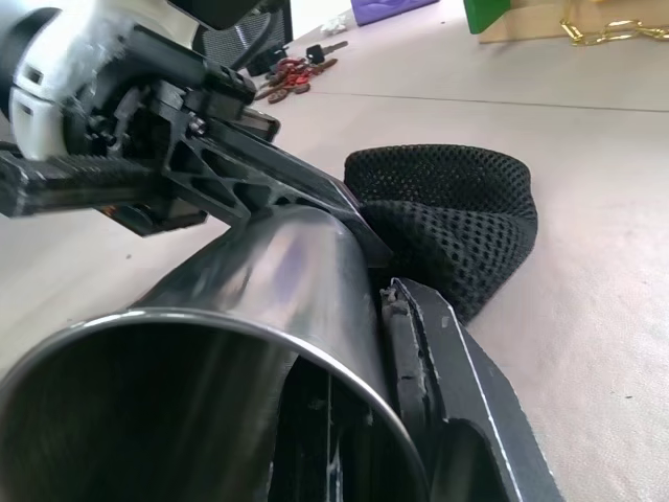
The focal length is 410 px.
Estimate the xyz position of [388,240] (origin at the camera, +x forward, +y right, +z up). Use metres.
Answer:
(0.107, 0.015, 0.003)

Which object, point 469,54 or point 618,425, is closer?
point 618,425

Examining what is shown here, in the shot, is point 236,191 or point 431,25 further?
point 431,25

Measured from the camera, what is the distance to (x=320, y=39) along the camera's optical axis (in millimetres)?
590

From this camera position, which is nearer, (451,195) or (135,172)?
(135,172)

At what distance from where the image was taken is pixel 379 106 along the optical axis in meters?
0.331

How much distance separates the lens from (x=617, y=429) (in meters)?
0.108

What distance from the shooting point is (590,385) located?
0.389ft

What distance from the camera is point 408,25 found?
485mm

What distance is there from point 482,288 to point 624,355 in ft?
0.181

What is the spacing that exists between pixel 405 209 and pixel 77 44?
116mm

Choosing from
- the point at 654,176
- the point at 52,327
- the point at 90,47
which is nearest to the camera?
the point at 90,47

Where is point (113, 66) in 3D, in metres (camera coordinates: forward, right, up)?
(0.131, -0.071, 0.060)

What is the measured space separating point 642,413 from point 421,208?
3.16 inches

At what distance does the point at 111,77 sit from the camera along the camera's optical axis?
131 mm

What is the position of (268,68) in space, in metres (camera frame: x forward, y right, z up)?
(0.546, -0.085, 0.245)

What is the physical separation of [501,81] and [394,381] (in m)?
0.293

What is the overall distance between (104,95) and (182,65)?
28 mm

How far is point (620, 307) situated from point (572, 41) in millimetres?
248

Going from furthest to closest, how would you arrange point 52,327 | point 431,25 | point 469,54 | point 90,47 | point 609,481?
point 431,25, point 469,54, point 52,327, point 90,47, point 609,481

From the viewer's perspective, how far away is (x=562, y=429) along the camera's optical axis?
11.2 cm

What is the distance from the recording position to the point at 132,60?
12.9cm

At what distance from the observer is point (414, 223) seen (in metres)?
0.104
